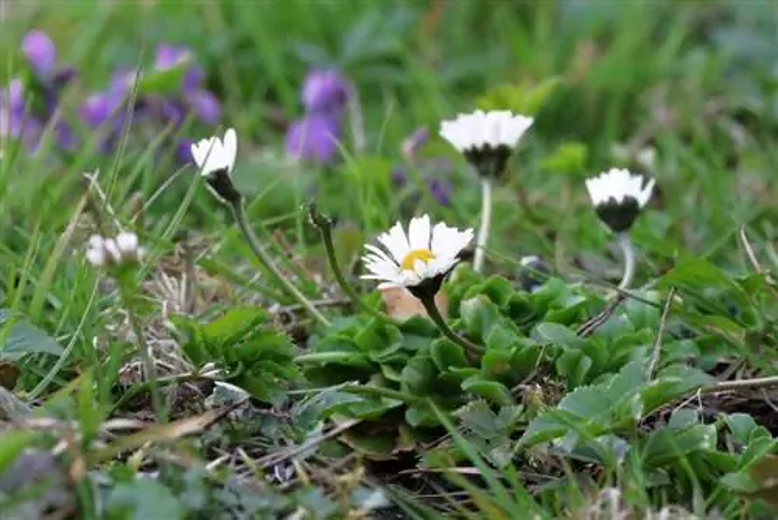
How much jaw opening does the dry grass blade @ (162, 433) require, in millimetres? Approximately 3mm.
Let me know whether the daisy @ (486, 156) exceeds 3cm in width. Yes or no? No.
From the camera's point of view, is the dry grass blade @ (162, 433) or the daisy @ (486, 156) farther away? The daisy is further.
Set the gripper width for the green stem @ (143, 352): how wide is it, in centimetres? The green stem @ (143, 352): about 0.2cm.
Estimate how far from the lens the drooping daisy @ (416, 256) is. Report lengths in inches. The drooping daisy @ (416, 256) sits about 17.1in away.
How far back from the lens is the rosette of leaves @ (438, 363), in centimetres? About 44.3cm.
